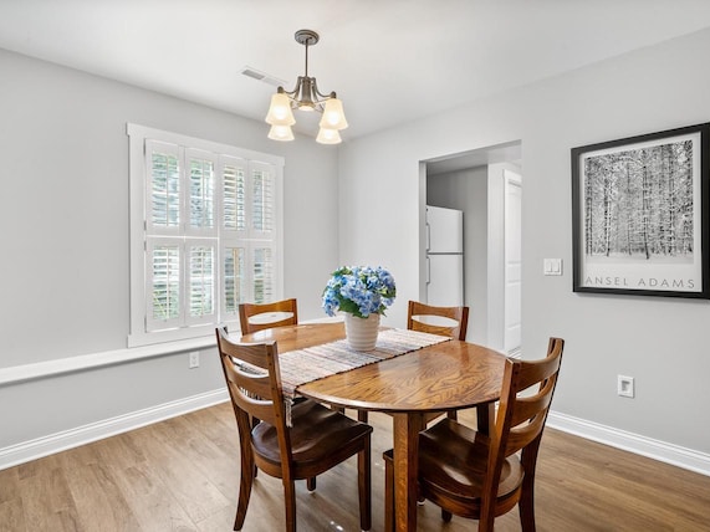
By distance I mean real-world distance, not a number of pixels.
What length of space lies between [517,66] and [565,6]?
60 centimetres

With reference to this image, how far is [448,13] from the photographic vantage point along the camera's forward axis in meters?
2.00

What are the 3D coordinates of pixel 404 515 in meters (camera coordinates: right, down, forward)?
(0.17, 0.84, 1.31)

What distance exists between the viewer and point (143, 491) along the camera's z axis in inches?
80.3

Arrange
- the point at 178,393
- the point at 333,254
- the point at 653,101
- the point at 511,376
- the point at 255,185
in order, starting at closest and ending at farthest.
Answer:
the point at 511,376, the point at 653,101, the point at 178,393, the point at 255,185, the point at 333,254

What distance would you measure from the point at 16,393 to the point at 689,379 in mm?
3906

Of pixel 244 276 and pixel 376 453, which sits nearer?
pixel 376 453

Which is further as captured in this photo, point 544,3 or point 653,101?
point 653,101

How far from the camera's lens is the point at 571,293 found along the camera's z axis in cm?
263

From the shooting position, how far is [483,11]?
1.98m

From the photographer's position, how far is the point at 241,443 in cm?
166

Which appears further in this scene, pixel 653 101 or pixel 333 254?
pixel 333 254

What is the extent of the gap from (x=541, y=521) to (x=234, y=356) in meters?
1.56

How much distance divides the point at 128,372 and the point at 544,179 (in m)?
3.22

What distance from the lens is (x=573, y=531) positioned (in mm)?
1685

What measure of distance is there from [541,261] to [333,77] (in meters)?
1.96

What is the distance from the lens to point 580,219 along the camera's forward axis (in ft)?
8.39

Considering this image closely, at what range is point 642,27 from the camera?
2.12m

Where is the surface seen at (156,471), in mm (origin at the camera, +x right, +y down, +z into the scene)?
(-1115, 1156, 2226)

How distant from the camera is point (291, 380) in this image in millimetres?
1469

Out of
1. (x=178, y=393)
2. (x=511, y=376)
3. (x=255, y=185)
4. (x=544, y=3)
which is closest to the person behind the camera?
(x=511, y=376)

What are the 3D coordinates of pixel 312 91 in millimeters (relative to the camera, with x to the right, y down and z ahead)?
(-216, -906, 2028)

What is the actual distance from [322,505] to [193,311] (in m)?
1.90
